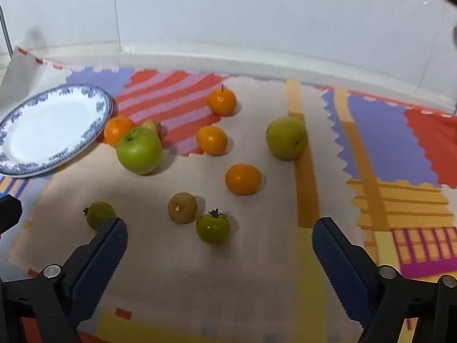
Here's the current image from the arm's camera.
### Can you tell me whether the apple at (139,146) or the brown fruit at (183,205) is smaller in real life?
brown fruit

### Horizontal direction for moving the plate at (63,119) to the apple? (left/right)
right

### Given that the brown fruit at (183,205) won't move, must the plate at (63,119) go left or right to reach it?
right

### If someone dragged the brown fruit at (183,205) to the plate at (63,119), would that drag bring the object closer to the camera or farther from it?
farther

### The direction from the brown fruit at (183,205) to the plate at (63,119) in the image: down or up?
up

